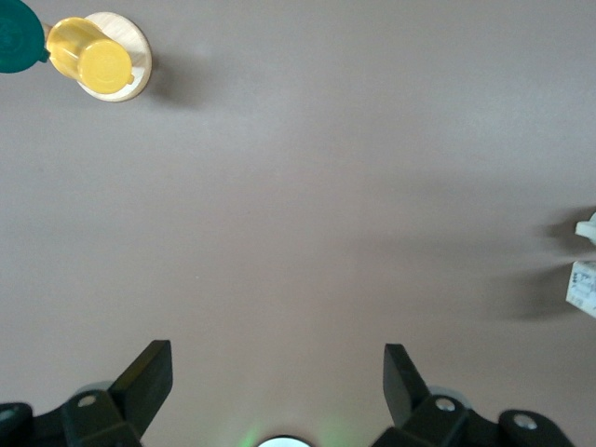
approach-axis distance from the fingertips to the green cap - 172 mm
the green cap in-plane TCP correction - left: 236 mm, then up: 222 mm
